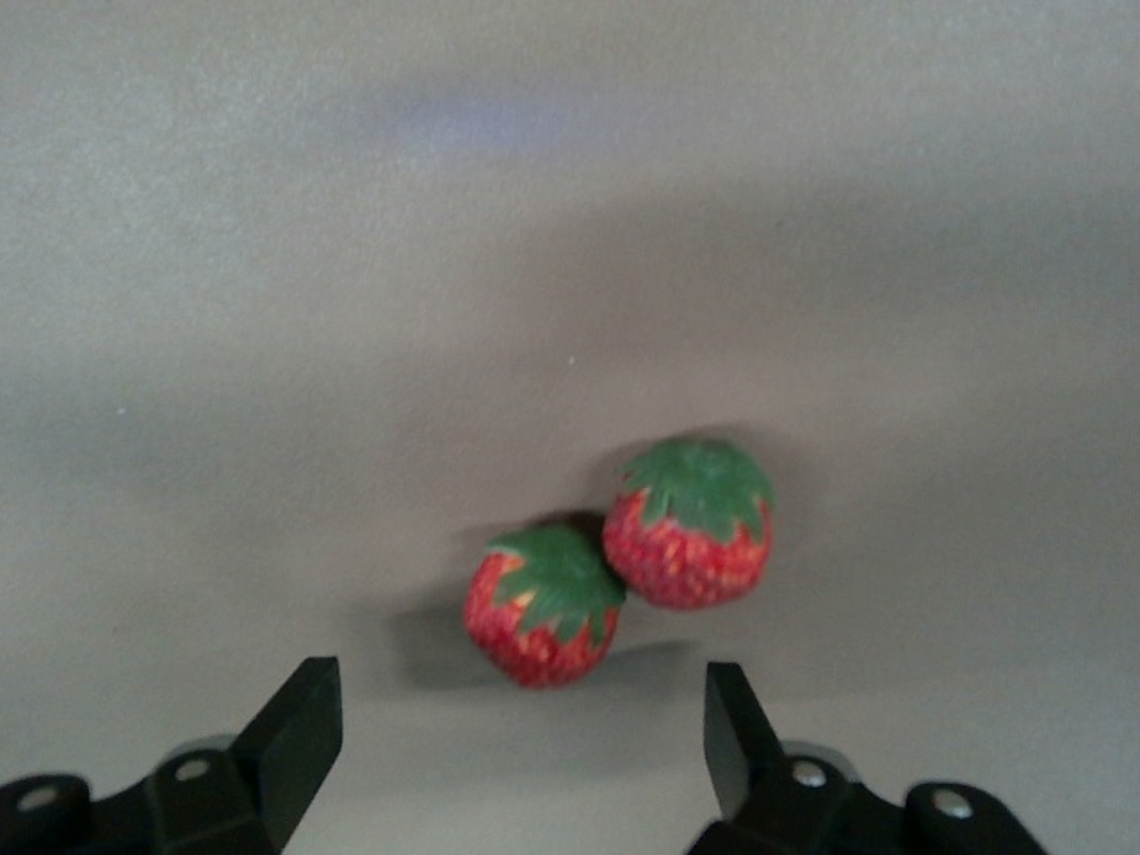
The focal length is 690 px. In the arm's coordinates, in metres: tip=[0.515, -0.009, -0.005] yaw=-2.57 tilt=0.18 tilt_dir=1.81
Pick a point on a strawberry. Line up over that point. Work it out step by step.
Strawberry: at (686, 535)
Spot straight below the gripper: (529, 681)
Error right in the picture ≈ 0.033 m
Error up in the picture ≈ 0.049 m
Picture right, in the arm's axes = (cos(yaw), sin(yaw)) = (cos(-2.57), sin(-2.57)) = (-0.841, -0.541)
Picture up, in the arm's axes = (-sin(yaw), cos(yaw)) = (0.541, -0.841)
Move = error right · picture right + error up · picture up = 0.033 · (-0.841, -0.541) + 0.049 · (0.541, -0.841) = (-0.001, -0.059) m
Target = tip + move = (0.515, -0.009) + (-0.001, -0.059) = (0.514, -0.068) m
Distance to move = √((-0.001)² + (-0.059)²) = 0.059 m
Lined up already (within 0.02 m)? 0.059 ≥ 0.02, so no
